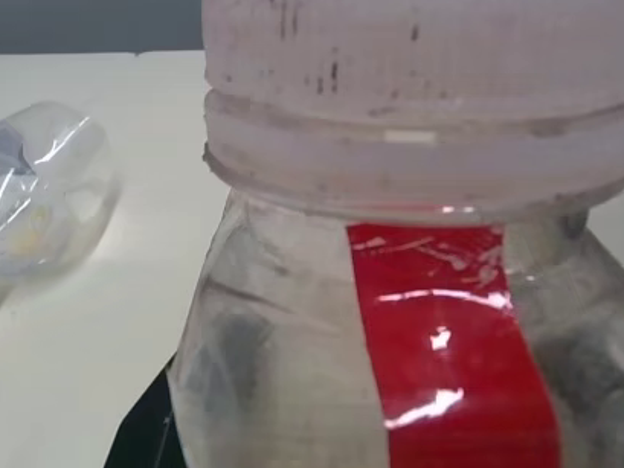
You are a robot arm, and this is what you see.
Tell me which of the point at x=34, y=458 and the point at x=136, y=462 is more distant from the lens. It would be the point at x=34, y=458.
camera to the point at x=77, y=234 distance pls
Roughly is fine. Around 298mm.
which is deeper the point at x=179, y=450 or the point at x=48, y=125 That's the point at x=48, y=125.
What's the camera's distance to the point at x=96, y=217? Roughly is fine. 317mm or so.
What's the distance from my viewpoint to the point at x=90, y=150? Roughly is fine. Looks like 322mm.
